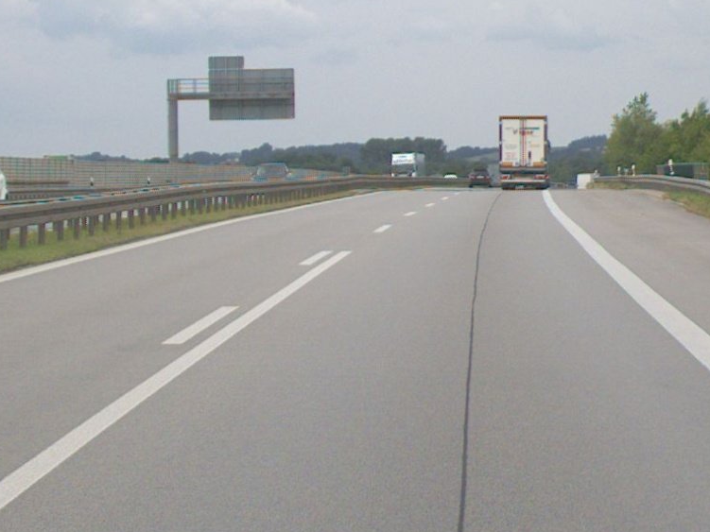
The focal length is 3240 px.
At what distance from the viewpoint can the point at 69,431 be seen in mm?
17038

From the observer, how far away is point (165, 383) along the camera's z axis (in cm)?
2058

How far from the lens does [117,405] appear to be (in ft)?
61.3

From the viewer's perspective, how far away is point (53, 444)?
16.4m
